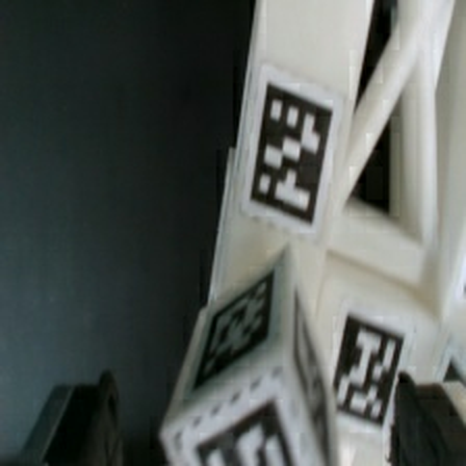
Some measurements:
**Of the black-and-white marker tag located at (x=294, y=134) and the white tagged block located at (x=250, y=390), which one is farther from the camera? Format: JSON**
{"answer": "black-and-white marker tag"}

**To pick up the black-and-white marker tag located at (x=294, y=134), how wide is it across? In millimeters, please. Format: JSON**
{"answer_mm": 24}

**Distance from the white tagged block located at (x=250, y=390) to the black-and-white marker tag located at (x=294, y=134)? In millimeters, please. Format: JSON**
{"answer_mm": 47}

